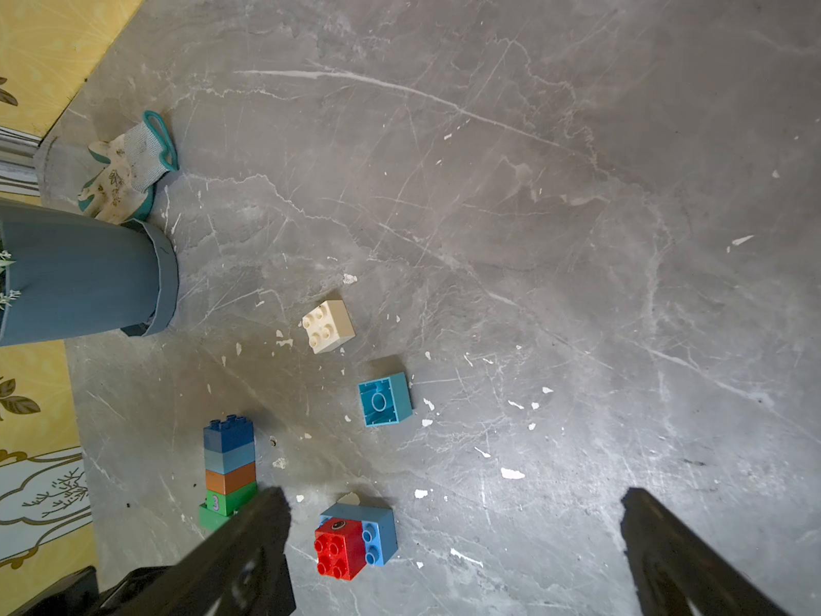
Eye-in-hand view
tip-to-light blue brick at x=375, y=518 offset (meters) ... 0.06 left, 0.17 down, 0.11 forward
